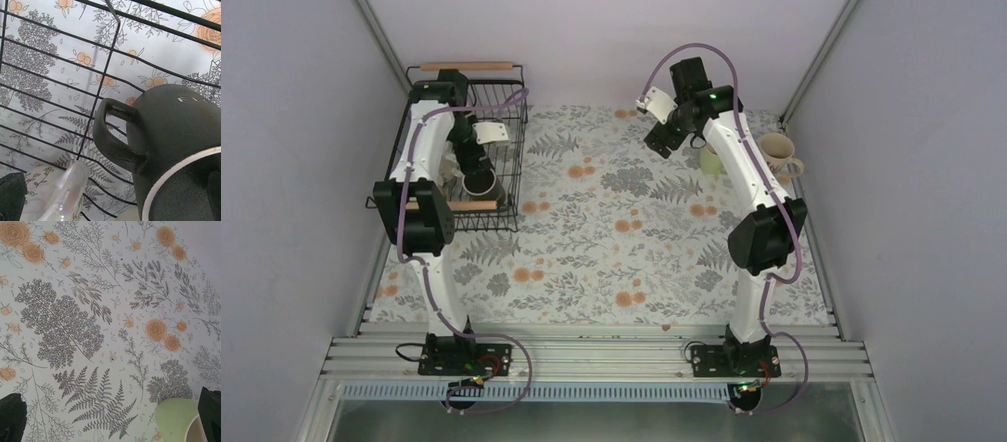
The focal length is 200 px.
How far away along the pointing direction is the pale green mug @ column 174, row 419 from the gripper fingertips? Roughly 13.3 centimetres.
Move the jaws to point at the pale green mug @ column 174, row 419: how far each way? Right by 8.3 centimetres, down by 16.0 centimetres.
